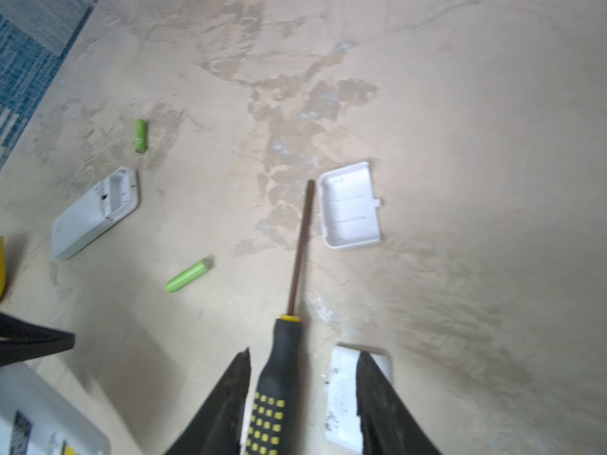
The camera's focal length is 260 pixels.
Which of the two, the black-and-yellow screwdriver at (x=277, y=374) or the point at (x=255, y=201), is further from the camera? The point at (x=255, y=201).
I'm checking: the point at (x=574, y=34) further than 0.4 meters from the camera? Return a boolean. False
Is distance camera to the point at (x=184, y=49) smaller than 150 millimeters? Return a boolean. False
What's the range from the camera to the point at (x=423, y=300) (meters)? 0.156 meters.
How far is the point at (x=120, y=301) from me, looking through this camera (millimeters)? 254 millimeters.
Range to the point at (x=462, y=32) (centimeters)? 19.2 centimeters.
